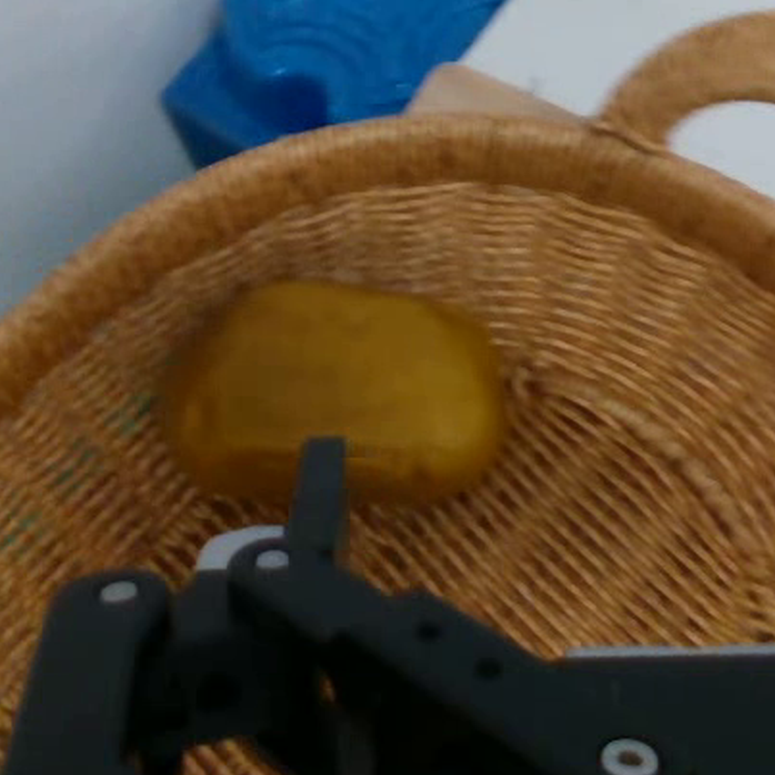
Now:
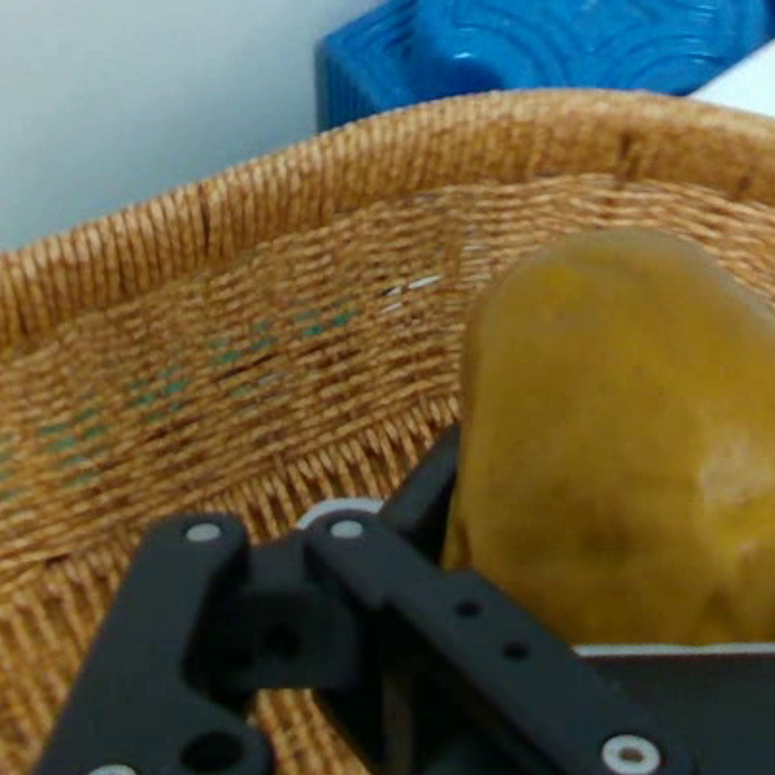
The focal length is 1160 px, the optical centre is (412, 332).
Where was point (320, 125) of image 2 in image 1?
[190, 166]
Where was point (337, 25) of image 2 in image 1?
[170, 76]
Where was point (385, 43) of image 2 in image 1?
[215, 78]
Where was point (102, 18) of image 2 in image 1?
out of view
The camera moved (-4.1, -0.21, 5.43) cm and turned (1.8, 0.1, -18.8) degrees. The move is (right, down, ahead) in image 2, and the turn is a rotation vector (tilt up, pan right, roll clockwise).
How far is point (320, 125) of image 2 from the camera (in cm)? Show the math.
In image 1: (190, 166)
Lens distortion: small
Without the rotation = (190, 166) rotated by (-1.8, -0.1, 18.8) degrees = (248, 140)
Shift in x = 248 - 320 = -72 px
Pixels from centre = 248 - 412 = -164 px
Depth = (focal length * move right - pixels from centre * move ahead) / shift = (1160 * (-4.1) - (-164) * 5.43) / (-72) = (-4756 - (-890.52)) / (-72) = -3865.48 / (-72) = 53.7 cm
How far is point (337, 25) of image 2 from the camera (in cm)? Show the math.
In image 1: (170, 76)
Lens distortion: small
Without the rotation = (170, 76) rotated by (-1.8, -0.1, 18.8) degrees = (259, 49)
Shift in x = 259 - 337 = -78 px
Pixels from centre = 259 - 412 = -153 px
Depth = (focal length * move right - pixels from centre * move ahead) / shift = (1160 * (-4.1) - (-153) * 5.43) / (-78) = (-4756 - (-830.79)) / (-78) = -3925.21 / (-78) = 50.3 cm
